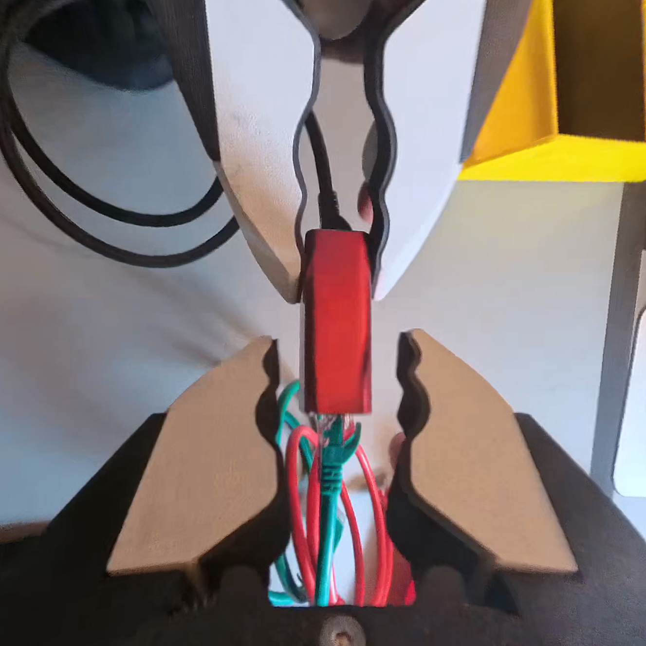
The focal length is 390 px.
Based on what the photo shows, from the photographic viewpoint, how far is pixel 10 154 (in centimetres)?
21.0

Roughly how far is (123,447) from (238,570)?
4.1 centimetres

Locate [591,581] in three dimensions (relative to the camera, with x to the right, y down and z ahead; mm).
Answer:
(41, 40, 53)

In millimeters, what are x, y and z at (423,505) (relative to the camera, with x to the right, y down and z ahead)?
(18, 33, 67)

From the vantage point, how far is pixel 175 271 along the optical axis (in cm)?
25.5

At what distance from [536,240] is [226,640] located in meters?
0.412

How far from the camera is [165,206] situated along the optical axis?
0.255 meters

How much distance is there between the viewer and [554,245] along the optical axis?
1.261 ft

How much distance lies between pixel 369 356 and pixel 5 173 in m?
0.224

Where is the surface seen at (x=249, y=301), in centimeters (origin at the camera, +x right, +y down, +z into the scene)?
(-4.8, -1.2, 27.1)

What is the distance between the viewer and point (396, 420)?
31.2cm

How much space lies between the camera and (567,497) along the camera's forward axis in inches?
2.62

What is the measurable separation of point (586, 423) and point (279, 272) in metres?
0.415

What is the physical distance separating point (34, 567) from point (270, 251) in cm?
10.1

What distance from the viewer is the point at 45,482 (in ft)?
0.730

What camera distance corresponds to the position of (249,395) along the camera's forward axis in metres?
0.098

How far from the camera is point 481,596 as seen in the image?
0.059m
